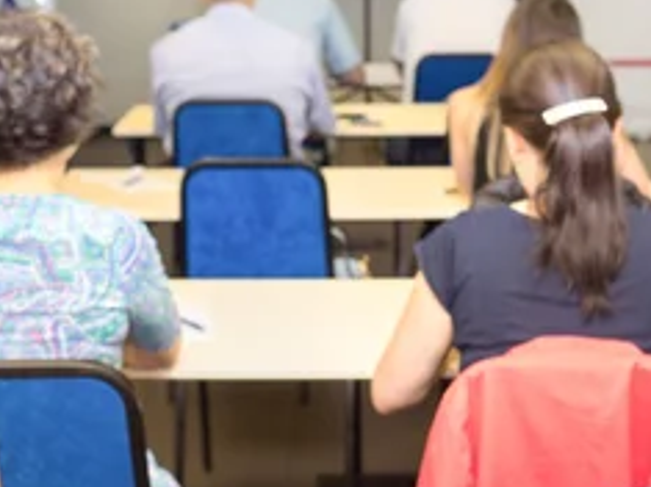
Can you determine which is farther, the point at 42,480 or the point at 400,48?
the point at 400,48

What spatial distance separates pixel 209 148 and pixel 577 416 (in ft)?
10.2

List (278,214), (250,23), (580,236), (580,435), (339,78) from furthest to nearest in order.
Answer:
(339,78) > (250,23) > (278,214) > (580,236) > (580,435)

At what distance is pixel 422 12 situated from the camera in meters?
6.63

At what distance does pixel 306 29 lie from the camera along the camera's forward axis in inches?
255

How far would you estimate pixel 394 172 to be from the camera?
16.3 feet

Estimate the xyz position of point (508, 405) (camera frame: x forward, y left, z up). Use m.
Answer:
(2.13, -0.23, -0.21)

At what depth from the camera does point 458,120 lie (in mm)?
4542

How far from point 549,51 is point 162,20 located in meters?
7.61

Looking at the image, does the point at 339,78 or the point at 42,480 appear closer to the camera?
the point at 42,480

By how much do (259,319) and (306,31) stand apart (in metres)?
3.33

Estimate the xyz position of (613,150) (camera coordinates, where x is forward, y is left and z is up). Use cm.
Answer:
(264, -45, 15)

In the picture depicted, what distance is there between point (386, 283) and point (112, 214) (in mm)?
1052

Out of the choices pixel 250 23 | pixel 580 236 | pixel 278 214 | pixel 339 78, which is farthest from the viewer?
pixel 339 78

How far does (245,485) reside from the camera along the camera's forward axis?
4448mm

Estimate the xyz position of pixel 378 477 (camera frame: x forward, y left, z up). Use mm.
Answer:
(4356, -137, -609)

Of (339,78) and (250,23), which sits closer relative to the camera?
(250,23)

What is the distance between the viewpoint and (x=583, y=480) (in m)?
2.15

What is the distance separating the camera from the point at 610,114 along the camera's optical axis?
2.70 metres

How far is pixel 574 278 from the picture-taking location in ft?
8.59

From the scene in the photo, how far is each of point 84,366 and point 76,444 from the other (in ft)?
0.46

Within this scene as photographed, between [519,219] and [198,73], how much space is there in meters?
2.80

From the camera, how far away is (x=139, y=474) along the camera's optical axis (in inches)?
94.8
